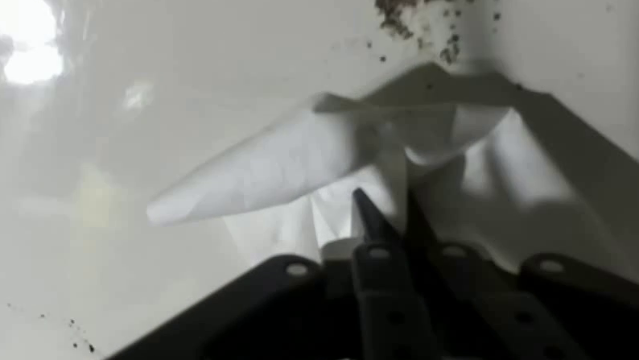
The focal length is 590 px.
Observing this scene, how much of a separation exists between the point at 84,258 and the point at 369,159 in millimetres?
112

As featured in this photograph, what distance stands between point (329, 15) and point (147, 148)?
70 mm

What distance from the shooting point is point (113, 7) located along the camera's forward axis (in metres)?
0.168

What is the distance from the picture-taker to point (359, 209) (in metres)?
0.157

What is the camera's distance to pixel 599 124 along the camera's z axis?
0.160m

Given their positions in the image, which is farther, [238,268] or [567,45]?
[238,268]

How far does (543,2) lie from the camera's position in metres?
0.151

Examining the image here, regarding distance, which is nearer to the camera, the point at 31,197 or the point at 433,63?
the point at 433,63

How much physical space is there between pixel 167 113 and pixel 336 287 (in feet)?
0.275

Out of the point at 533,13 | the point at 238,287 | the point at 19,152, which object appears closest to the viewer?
the point at 238,287

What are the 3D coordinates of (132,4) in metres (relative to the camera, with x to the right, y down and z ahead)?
(-0.054, -0.051, 0.167)

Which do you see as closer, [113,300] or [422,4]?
[422,4]

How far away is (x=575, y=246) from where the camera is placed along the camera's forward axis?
6.39 inches

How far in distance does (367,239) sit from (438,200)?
32 mm

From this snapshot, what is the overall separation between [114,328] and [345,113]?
122mm

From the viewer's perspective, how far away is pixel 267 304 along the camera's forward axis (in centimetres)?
11.0

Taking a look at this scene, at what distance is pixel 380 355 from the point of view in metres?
0.091

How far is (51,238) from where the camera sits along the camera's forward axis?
201 millimetres

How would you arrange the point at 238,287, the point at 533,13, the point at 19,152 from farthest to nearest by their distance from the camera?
the point at 19,152
the point at 533,13
the point at 238,287

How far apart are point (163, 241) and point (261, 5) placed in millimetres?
84

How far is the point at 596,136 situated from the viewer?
0.529 ft

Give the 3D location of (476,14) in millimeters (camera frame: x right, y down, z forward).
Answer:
(40, -43, 155)

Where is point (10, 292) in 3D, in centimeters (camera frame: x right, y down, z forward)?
(-11.4, 4.2, 21.2)
